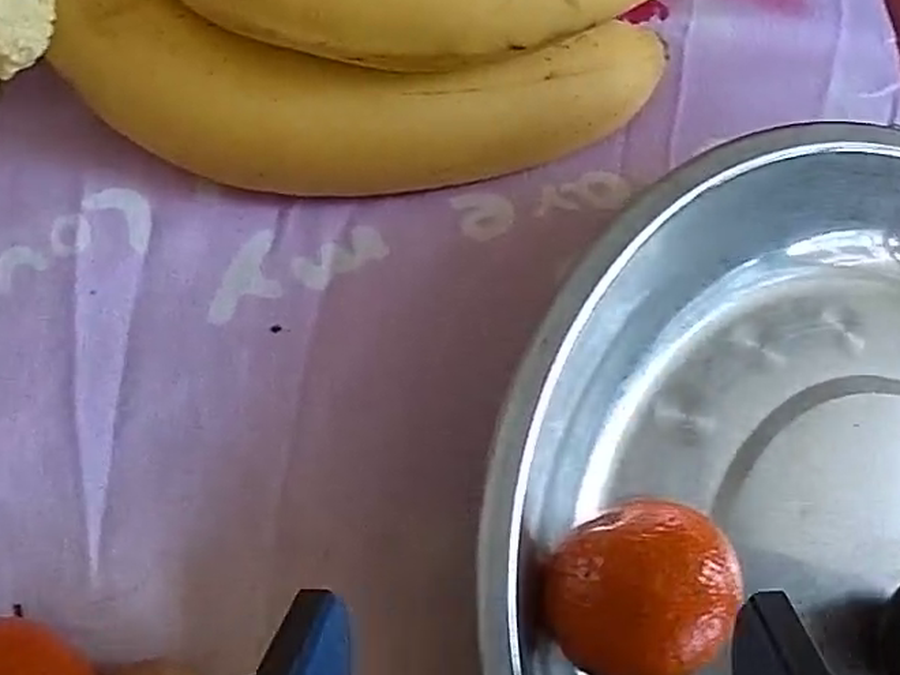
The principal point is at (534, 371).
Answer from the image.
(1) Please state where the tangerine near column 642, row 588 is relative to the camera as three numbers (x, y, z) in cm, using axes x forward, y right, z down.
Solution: (15.7, 2.0, 3.7)
